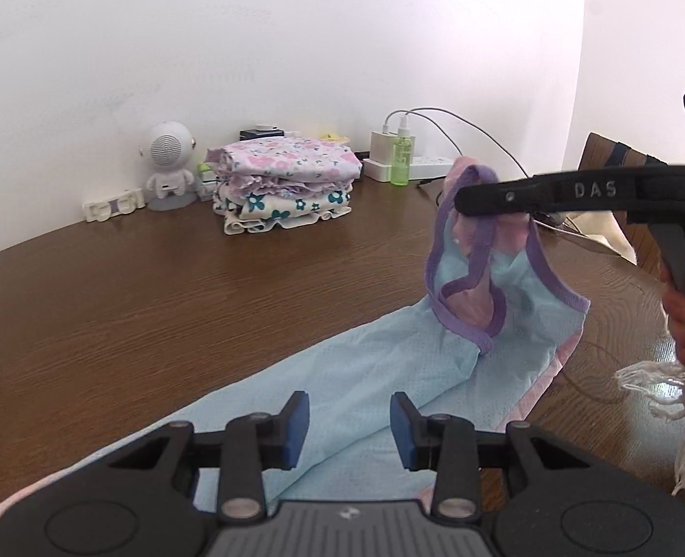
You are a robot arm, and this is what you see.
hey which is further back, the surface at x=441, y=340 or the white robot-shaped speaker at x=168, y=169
white robot-shaped speaker at x=168, y=169

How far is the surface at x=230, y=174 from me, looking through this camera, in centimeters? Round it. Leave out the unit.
40

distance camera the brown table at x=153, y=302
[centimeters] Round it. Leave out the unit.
30

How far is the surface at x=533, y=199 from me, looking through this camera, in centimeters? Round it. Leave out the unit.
19

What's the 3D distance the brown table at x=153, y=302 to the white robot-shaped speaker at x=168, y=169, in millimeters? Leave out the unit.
284

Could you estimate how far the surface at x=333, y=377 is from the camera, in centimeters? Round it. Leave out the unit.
22

